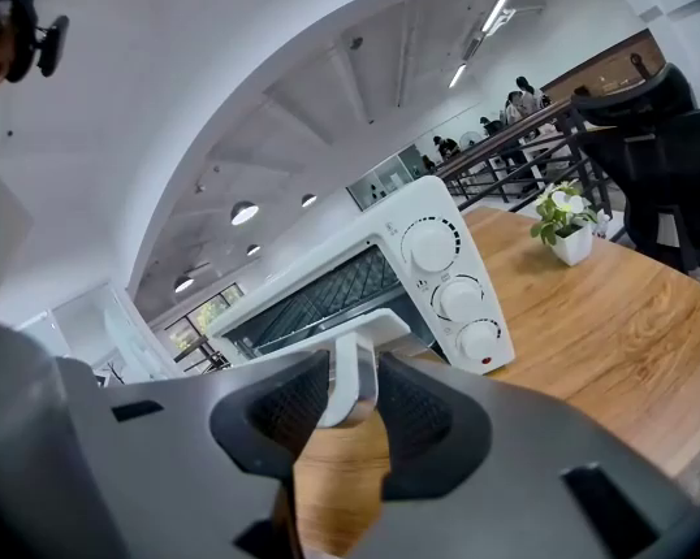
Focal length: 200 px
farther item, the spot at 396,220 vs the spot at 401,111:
spot at 401,111
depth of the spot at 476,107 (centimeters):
362.1
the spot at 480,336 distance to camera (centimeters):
19.2
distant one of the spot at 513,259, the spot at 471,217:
spot at 471,217
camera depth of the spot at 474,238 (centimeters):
58.9
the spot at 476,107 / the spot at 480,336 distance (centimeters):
680.5
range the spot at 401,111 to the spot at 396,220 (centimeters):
626.1
